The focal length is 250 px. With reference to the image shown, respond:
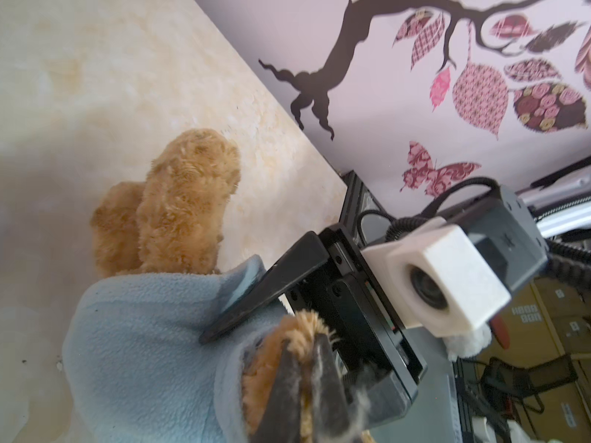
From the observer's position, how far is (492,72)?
46.1 cm

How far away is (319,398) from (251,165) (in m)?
0.395

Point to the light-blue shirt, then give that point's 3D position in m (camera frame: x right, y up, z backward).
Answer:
(144,346), at (-0.070, -0.054, -0.121)

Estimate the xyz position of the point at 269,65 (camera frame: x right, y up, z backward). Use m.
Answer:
(-0.061, 0.354, -0.588)

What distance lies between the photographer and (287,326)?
0.322 feet

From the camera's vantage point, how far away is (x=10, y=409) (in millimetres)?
184

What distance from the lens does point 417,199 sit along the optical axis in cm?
69.2

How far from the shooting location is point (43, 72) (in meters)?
0.265

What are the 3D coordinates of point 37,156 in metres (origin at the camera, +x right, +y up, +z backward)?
(-0.243, 0.058, -0.239)

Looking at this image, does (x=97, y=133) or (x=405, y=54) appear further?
(x=405, y=54)

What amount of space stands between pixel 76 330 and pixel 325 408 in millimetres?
128

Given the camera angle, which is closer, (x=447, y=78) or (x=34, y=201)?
(x=34, y=201)

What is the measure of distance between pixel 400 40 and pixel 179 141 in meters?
0.515

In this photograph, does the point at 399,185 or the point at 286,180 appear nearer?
the point at 286,180

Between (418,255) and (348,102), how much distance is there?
0.563 m

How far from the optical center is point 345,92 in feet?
1.870

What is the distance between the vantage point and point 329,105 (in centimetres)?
60.3

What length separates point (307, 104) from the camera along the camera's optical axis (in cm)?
61.9
